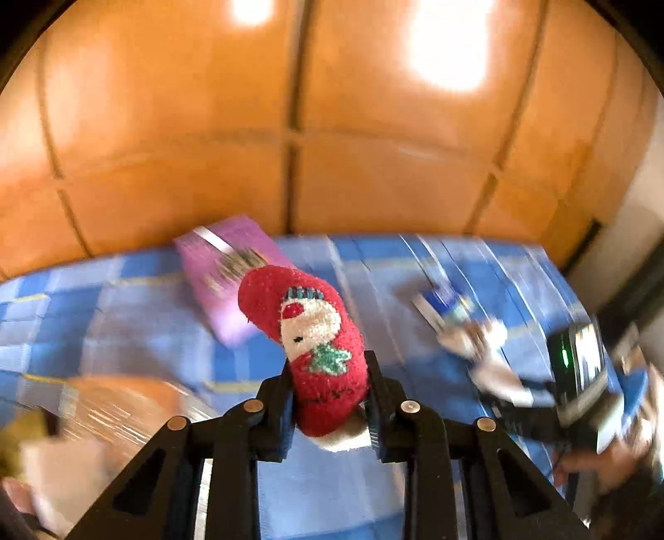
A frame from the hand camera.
front-most of the spot at pixel (x=400, y=408), the spot at pixel (x=355, y=86)	spot at pixel (x=400, y=408)
the spot at pixel (x=386, y=503) camera depth (meters)	0.17
the spot at pixel (x=156, y=126) distance from viewpoint (meters)	0.22
measured distance the spot at pixel (x=400, y=408) to the spot at pixel (x=499, y=410) (meters)	0.22
the spot at pixel (x=468, y=316) z-depth (meters)	0.31
distance between the spot at pixel (x=355, y=86) and the spot at pixel (x=386, y=503) (meters)	0.46
the spot at pixel (x=499, y=410) distance from lens (meters)	0.20
